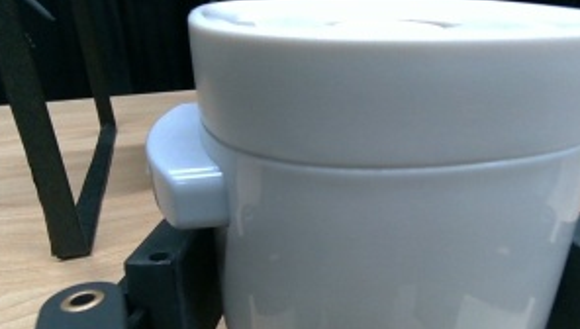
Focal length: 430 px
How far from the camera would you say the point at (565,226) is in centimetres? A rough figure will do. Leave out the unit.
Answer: 6
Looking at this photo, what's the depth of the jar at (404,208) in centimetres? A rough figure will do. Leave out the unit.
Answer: 5
